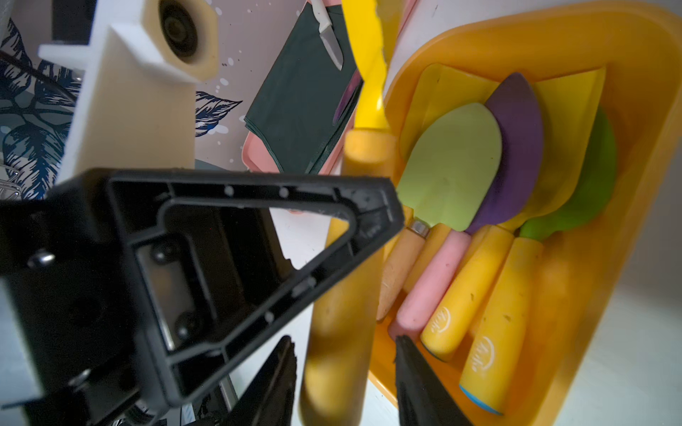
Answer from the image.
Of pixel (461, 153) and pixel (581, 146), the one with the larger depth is pixel (461, 153).
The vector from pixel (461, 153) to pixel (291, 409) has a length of 192mm.
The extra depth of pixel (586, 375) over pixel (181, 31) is 62mm.
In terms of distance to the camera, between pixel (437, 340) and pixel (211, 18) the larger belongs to pixel (437, 340).
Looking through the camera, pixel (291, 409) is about 88mm away.
